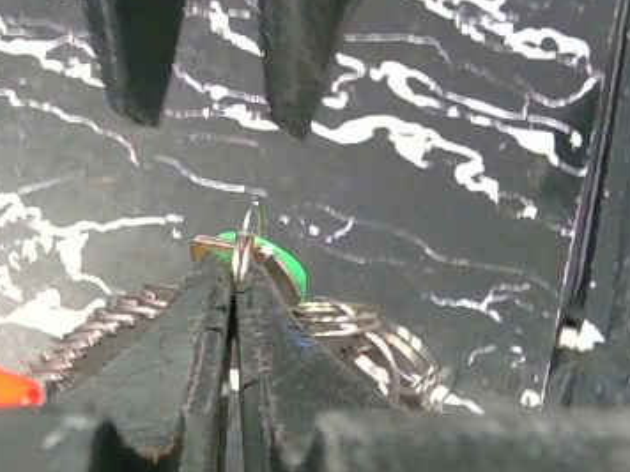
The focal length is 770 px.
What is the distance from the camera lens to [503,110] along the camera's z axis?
38.5 cm

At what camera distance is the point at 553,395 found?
299 mm

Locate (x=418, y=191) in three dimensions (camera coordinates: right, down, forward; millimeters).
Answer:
(45, -20, 347)

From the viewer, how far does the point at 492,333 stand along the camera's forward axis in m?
0.307

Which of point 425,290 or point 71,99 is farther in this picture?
point 71,99

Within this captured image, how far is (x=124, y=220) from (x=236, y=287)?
20.6 centimetres

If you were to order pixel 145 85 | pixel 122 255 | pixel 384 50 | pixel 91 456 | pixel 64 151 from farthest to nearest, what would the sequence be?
pixel 384 50 > pixel 64 151 > pixel 122 255 > pixel 145 85 > pixel 91 456

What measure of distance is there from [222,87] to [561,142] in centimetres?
16.6

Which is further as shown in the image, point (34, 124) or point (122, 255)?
point (34, 124)

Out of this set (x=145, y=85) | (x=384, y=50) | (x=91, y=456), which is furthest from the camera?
(x=384, y=50)

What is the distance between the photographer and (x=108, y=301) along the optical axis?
0.292 meters

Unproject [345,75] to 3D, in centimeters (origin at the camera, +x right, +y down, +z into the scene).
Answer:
(1.5, -8.2, 38.8)

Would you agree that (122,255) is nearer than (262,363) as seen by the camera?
No

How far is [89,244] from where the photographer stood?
1.014 ft

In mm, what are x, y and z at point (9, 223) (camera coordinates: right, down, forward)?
(-128, -5, 310)

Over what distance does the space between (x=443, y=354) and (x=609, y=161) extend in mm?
141

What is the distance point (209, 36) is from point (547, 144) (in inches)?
7.02

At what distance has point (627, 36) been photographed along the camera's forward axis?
0.430m

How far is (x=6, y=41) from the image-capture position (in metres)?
0.376

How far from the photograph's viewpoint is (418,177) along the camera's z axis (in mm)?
352

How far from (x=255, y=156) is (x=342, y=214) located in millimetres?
50

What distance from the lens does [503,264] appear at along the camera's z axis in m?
0.328

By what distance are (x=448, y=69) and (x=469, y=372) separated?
0.564ft
